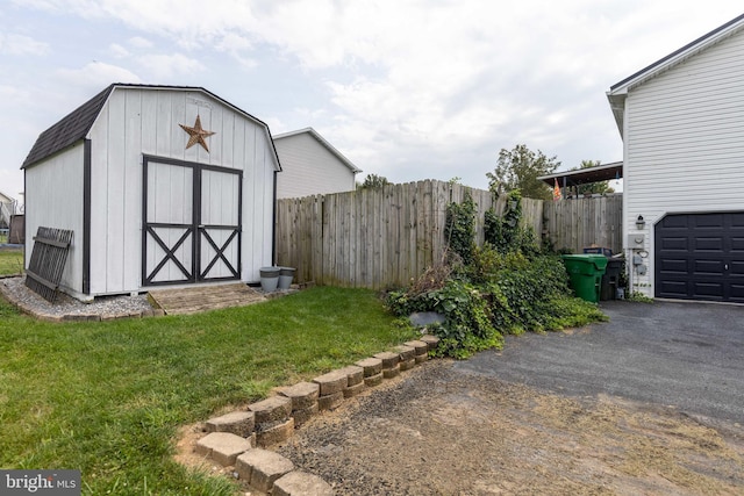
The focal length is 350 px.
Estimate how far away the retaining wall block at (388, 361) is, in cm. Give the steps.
Endpoints: (375, 357), (399, 357)
Physical size ≈ 24.0 cm
Apparent size = 399 - 375 = 24 px
Depth = focal length · physical size / apparent size = 350 · 24.0 / 24 = 350.0 cm
